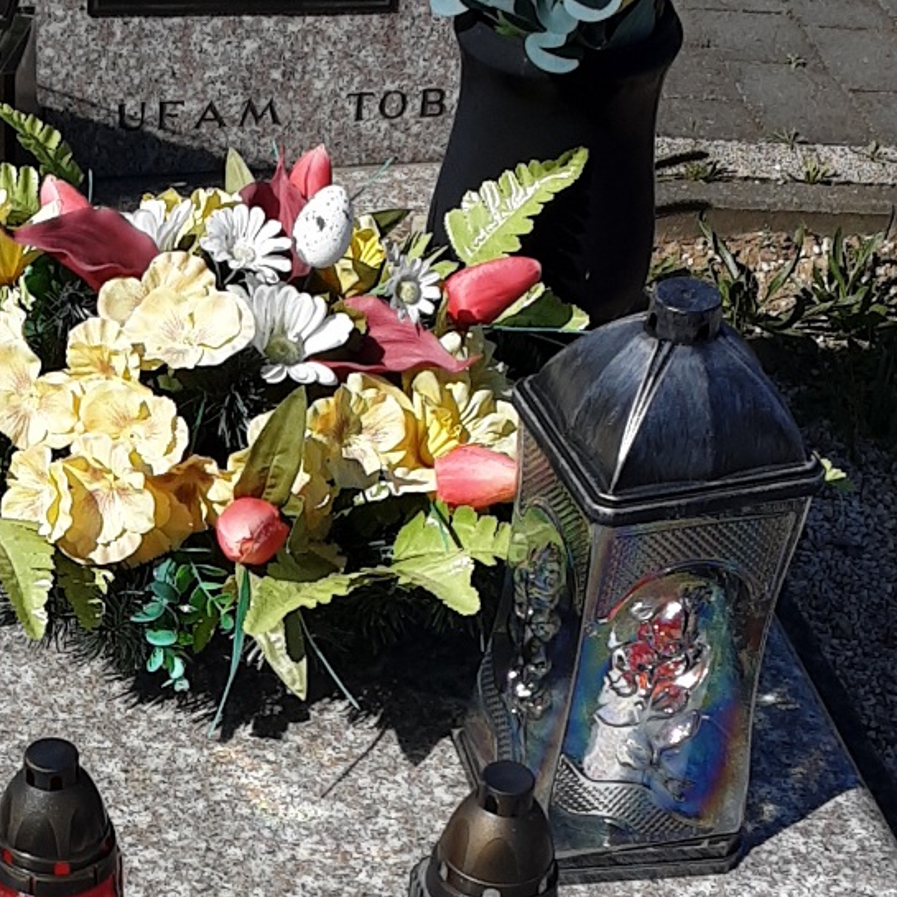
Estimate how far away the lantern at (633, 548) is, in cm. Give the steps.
Endpoints: (693, 274), (599, 879)
Physical span ≈ 34.2 cm
Apparent span = √((693 - 599)² + (879 - 274)²) = 612 px
Focal length ≈ 2600 px
Distance from the camera = focal length × physical span / apparent span = 2600 × 34.2 / 612 = 145.3 cm
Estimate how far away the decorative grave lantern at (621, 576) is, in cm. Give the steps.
Endpoints: (693, 274), (599, 878)
Physical span ≈ 34.1 cm
Apparent span = √((693 - 599)² + (878 - 274)²) = 611 px
Distance from the camera = focal length × physical span / apparent span = 2600 × 34.1 / 611 = 145.1 cm
